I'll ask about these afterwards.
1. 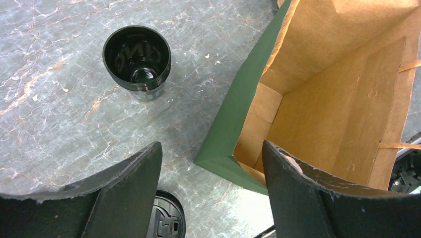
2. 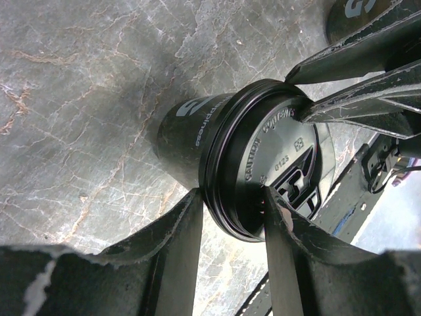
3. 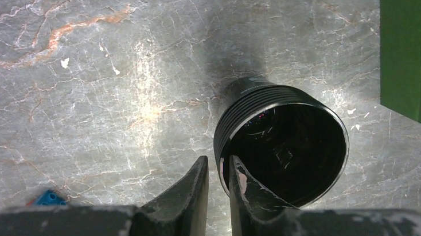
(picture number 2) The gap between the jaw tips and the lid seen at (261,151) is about 31 mm.
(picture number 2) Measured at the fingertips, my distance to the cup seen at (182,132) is 48 mm.
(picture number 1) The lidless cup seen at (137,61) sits 276 mm from the gripper's fingertips.
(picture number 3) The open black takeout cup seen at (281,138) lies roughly 96 mm from the fingertips.
